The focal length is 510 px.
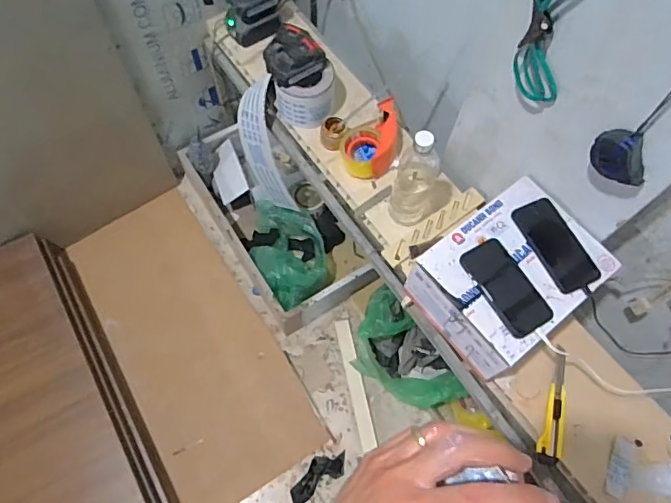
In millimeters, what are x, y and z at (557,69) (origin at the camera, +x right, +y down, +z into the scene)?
(329, -269, 751)

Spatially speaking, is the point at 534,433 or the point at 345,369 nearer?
the point at 534,433

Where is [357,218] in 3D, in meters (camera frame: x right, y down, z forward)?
(0.047, -0.071, 1.082)

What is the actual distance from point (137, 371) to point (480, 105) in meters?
1.09

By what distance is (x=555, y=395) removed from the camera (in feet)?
2.97

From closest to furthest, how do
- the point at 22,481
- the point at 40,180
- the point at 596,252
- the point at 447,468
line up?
the point at 447,468 → the point at 596,252 → the point at 22,481 → the point at 40,180

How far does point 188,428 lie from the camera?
134.4cm

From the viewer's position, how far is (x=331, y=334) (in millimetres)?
1462

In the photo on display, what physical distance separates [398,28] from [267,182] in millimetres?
491

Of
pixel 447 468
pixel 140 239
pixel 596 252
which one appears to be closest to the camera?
pixel 447 468

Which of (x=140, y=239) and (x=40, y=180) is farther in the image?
(x=140, y=239)

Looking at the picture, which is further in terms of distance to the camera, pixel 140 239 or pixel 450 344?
pixel 140 239

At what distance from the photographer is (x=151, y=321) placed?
183.1cm

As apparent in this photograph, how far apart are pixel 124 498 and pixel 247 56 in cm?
105.9

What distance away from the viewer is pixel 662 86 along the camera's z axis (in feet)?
2.06

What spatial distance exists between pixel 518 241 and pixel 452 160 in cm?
29.1

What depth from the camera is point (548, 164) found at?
34.82 inches

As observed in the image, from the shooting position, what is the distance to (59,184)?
146.9 centimetres

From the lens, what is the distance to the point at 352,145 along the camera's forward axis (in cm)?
107.5

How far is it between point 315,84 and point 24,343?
3.135ft

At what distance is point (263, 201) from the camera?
58.69 inches

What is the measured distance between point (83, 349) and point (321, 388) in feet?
2.04

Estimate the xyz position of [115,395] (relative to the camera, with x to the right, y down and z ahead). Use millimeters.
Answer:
(-555, 364, 1300)
